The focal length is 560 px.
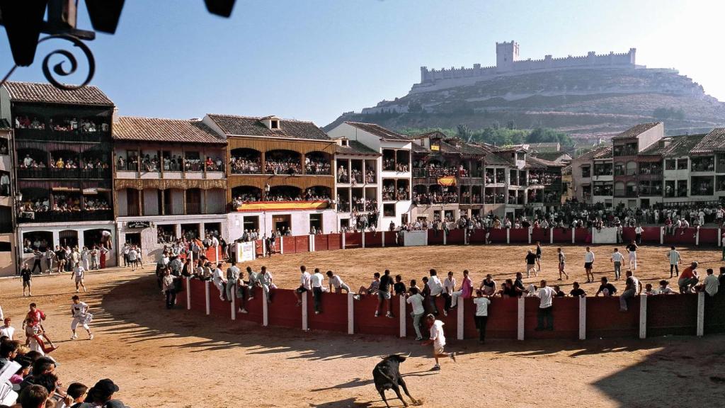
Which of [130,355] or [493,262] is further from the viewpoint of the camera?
[493,262]

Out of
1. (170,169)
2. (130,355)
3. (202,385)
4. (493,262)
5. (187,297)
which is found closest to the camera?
(202,385)

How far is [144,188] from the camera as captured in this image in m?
38.4

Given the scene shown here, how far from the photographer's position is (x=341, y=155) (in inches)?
1987

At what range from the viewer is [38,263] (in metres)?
32.5

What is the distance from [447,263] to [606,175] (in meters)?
43.1

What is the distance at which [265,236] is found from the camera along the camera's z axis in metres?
39.7

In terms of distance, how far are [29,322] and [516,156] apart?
60.4 m

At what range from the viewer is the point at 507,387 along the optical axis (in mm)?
11773

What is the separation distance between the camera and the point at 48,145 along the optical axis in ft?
114

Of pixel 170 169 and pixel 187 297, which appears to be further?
pixel 170 169

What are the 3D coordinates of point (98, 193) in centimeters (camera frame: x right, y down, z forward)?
(-1735, -68, 3697)

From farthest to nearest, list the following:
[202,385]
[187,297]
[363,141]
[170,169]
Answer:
[363,141] > [170,169] > [187,297] > [202,385]

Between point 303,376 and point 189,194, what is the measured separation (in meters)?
30.7

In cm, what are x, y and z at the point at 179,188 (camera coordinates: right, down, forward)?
(-1308, -109, 4016)

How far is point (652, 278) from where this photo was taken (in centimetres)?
2470

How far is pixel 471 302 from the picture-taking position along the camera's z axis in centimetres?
1557

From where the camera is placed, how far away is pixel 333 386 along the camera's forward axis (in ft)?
39.8

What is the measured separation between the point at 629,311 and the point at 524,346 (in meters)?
3.15

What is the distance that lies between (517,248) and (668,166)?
101 ft

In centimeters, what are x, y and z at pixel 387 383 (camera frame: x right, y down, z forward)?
(46, 332, 1038)

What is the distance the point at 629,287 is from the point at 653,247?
24989 millimetres
